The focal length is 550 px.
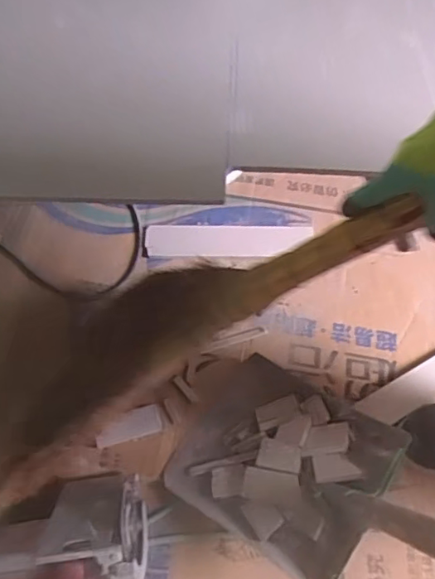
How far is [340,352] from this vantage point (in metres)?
0.886

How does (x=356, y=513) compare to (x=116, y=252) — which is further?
(x=116, y=252)

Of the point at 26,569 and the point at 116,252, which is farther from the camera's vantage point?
the point at 116,252

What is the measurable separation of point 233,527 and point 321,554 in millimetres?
117

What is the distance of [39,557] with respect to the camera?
633 mm

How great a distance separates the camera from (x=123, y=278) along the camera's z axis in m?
0.935

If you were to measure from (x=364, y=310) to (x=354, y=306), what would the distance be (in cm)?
1.7

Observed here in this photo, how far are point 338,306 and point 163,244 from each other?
0.312 metres

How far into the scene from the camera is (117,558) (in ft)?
2.088

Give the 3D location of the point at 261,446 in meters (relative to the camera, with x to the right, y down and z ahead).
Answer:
(0.061, 0.214, 0.784)

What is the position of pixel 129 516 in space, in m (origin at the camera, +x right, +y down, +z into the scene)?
(-0.106, 0.273, 0.699)

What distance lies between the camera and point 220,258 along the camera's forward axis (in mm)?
952

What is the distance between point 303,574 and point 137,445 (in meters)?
0.276

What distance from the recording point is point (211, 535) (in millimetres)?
763

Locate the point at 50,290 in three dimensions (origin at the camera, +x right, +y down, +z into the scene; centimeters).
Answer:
(-28.0, 0.0, 93.1)

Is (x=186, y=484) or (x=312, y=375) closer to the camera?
(x=186, y=484)

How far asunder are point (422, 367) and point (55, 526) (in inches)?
22.03

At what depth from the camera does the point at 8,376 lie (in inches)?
32.77

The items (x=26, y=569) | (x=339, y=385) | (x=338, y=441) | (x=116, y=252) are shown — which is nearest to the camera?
(x=26, y=569)

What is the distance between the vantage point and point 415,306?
914 millimetres

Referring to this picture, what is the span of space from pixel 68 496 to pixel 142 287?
0.294 m

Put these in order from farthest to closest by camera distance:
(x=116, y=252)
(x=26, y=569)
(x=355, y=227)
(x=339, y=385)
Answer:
(x=116, y=252) > (x=339, y=385) > (x=26, y=569) > (x=355, y=227)

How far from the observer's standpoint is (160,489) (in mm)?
775
